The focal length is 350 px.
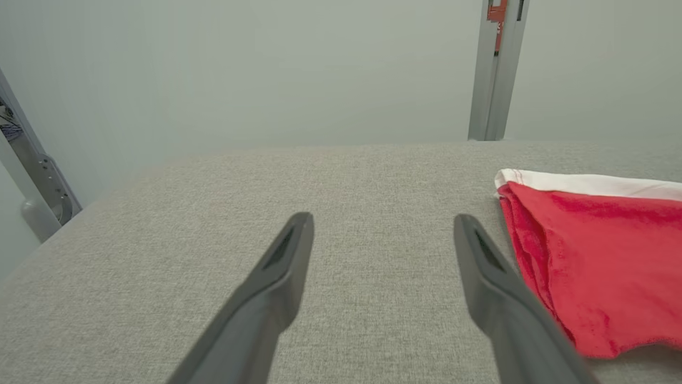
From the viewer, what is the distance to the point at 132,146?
83.5cm

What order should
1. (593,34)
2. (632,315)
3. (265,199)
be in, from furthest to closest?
1. (593,34)
2. (265,199)
3. (632,315)

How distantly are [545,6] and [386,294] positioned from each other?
0.625 meters

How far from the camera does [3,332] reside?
24.5cm

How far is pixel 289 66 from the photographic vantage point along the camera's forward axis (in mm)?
698

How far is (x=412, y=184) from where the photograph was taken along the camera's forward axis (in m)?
0.335

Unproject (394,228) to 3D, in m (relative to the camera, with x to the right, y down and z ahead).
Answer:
(0.044, 0.030, 0.280)

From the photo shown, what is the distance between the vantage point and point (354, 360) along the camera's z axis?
0.191 meters

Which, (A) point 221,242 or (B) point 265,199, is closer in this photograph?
(A) point 221,242

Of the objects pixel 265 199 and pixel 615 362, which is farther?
pixel 265 199

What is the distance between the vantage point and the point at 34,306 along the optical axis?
264 millimetres

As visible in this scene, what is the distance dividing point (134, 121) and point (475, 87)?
0.729 metres

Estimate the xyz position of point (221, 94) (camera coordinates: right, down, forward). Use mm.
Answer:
(-244, -200, 746)

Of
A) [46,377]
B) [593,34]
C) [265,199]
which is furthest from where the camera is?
[593,34]

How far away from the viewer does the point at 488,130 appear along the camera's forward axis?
719mm

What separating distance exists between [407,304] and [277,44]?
1.975 feet

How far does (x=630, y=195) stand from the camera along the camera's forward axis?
252mm

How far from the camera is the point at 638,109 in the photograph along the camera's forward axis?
0.653 metres

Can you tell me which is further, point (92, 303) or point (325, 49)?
point (325, 49)

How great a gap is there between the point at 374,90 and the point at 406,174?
39.2 centimetres

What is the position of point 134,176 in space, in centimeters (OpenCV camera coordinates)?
(-25.4, -1.8, 45.0)

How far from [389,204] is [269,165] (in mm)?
169

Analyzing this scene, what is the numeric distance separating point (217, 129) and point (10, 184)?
0.367m
